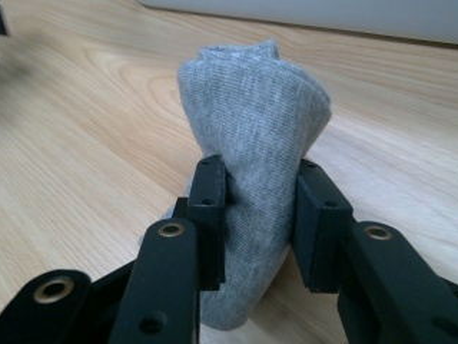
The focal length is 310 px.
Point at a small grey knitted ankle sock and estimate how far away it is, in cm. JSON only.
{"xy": [254, 102], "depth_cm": 7.7}
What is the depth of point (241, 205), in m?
0.085
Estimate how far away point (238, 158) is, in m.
0.082
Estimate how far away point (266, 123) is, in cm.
7.7
